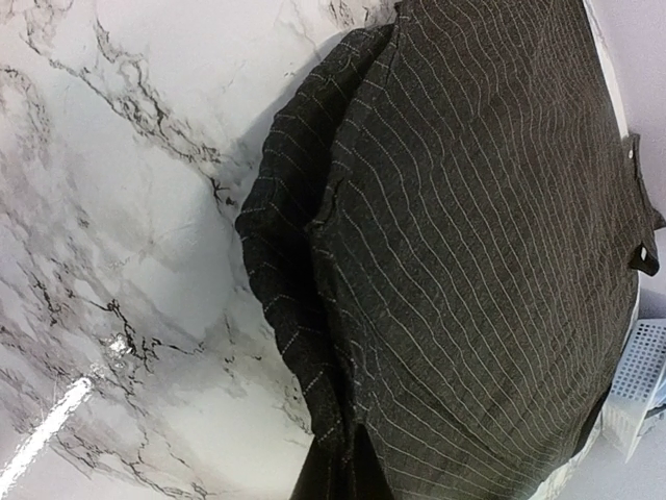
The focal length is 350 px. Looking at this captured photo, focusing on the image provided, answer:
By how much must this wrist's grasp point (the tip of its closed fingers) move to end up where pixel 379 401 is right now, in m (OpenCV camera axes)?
(0.023, 0.033, 0.104)

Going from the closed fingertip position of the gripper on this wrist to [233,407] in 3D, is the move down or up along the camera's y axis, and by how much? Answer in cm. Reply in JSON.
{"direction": "down", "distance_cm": 2.1}

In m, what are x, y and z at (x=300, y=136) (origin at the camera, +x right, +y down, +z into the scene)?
(-0.016, -0.050, 0.141)

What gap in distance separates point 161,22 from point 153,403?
16.6 centimetres

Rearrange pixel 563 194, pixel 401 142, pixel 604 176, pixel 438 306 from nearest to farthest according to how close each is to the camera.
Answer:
pixel 401 142 < pixel 438 306 < pixel 563 194 < pixel 604 176

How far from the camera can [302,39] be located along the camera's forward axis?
139 millimetres

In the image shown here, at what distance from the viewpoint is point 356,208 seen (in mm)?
162

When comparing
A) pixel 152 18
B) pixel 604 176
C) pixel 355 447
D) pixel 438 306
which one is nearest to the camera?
pixel 355 447

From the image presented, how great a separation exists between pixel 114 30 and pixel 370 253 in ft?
0.509

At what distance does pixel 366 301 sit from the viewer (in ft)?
0.581

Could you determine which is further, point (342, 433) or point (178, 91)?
point (178, 91)

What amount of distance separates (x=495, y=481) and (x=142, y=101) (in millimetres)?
452

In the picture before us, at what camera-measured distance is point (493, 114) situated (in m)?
0.194

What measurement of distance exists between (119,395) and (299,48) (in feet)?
0.579

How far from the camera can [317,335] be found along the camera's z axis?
0.395 feet

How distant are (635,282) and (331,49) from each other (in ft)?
1.916

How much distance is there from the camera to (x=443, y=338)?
209mm

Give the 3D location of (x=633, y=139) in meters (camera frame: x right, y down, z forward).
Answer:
(0.429, -0.172, 0.368)

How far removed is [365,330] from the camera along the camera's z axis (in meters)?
0.180

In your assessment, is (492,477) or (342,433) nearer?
(342,433)

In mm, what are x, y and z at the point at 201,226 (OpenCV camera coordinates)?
(-57, -12, 136)

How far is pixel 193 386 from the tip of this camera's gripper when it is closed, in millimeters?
87

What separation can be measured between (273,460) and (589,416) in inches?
21.01

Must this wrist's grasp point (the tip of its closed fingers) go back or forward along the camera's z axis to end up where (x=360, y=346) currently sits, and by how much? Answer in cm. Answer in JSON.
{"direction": "forward", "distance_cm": 8.8}

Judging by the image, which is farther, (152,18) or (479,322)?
(479,322)

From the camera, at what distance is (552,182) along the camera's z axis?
245mm

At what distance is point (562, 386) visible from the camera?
34.8 centimetres
